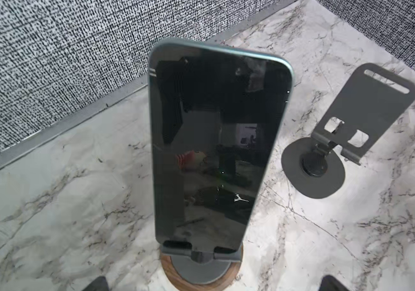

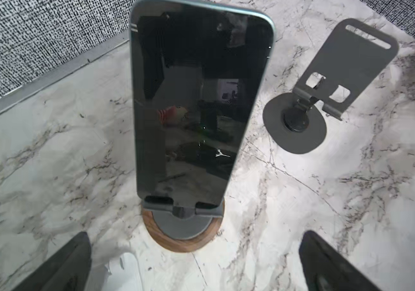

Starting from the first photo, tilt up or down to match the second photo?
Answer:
Down
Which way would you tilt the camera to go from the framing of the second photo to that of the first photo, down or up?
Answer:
Up
